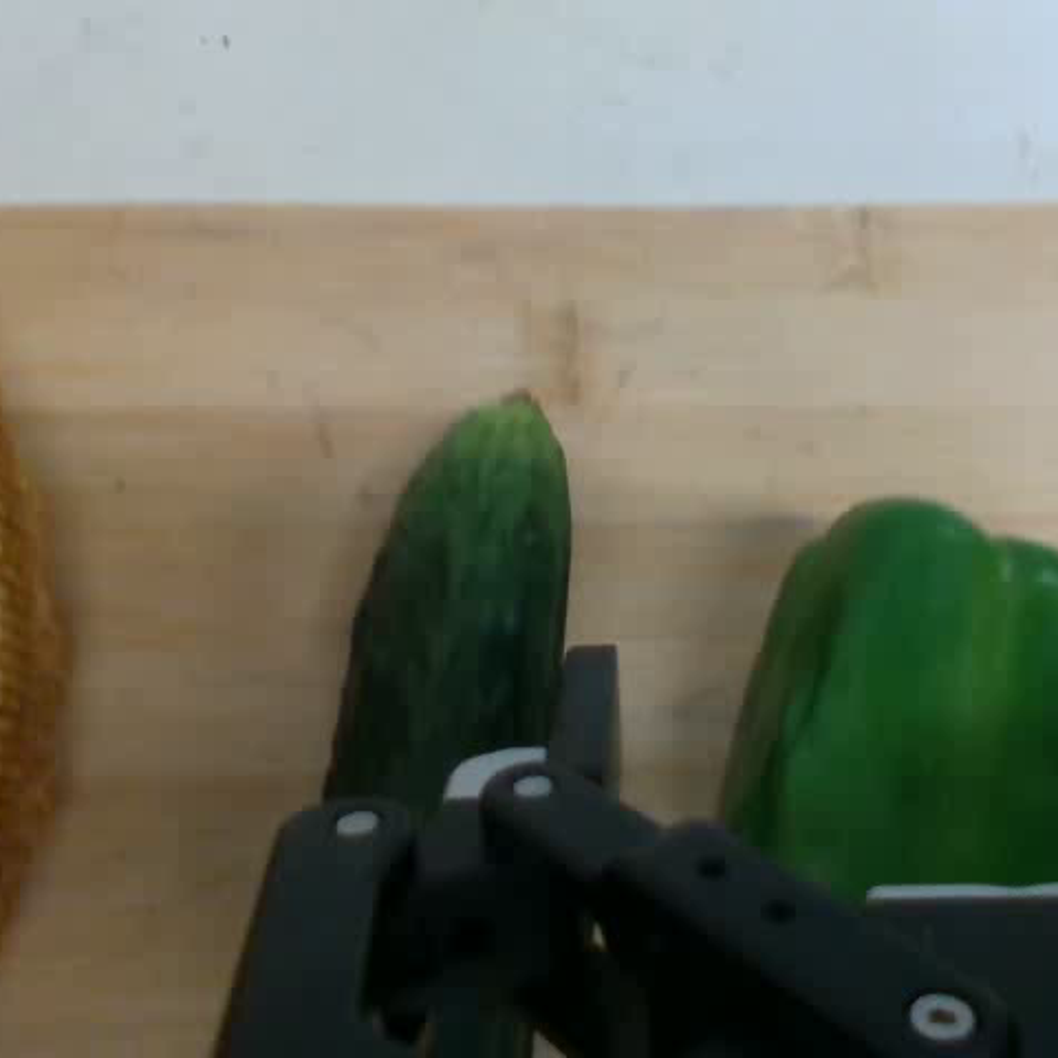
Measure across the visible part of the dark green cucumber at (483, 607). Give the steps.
True size ≈ 3.5 cm
Opposite edges: (369, 589), (562, 621)
Size in the image = √((562 − 369)² + (621 − 589)²) = 196 px
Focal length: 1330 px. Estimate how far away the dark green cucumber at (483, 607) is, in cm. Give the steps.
Distance = focal length × true size / size in the image = 1330 × 3.5 / 196 = 23.8 cm
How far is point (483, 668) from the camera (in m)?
0.226
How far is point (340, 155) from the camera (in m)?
0.286
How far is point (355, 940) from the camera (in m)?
0.110
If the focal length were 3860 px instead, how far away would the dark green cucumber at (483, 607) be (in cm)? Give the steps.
Distance = focal length × true size / size in the image = 3860 × 3.5 / 196 = 68.9 cm
